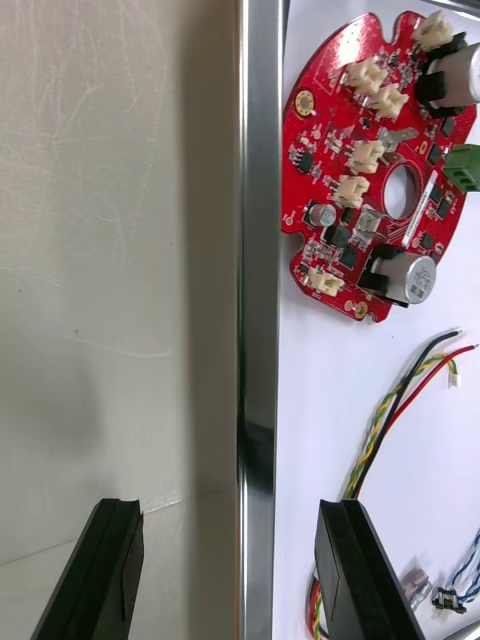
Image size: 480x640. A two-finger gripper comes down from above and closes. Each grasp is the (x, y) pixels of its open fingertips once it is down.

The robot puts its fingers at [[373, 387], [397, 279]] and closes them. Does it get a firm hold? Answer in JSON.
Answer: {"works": false, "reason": "finger_hits_object"}

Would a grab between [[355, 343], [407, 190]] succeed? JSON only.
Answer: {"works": true}

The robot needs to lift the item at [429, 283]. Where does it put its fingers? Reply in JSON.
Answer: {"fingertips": [[374, 328], [405, 211]]}

